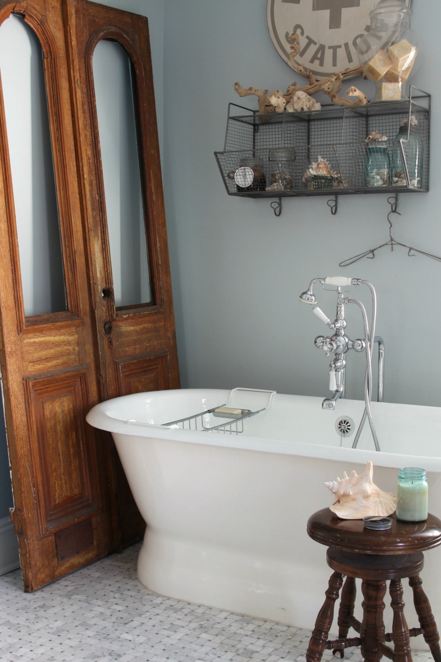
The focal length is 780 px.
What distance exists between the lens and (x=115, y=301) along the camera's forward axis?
3341 mm

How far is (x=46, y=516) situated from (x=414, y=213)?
5.97 ft

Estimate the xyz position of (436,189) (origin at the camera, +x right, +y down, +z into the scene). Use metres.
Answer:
(0.85, -0.55, 3.02)

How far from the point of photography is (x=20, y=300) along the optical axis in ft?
8.98

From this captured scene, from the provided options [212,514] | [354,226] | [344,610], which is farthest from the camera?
[354,226]

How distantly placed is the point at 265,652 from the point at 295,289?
156cm

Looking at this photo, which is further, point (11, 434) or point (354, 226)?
point (354, 226)

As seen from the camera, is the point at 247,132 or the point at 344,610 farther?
the point at 247,132

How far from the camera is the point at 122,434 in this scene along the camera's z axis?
2714 millimetres

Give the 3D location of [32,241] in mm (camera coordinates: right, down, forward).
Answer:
(-714, -341, 2969)

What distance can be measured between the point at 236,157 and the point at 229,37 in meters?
0.58

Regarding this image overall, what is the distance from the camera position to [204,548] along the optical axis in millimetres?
2705

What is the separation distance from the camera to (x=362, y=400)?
10.3 ft

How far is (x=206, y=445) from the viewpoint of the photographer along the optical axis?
2540 mm

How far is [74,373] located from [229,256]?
0.97 meters

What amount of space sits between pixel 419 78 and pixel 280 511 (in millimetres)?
1741

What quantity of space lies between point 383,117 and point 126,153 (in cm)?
112

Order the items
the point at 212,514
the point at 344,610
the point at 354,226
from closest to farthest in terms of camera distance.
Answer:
the point at 344,610
the point at 212,514
the point at 354,226

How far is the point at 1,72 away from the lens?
9.19 ft

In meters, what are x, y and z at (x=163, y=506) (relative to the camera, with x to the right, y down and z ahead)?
(-0.20, 0.61, 2.71)

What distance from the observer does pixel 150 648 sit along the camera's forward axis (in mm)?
2389

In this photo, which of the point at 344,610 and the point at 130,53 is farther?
the point at 130,53

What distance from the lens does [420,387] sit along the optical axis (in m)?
3.12
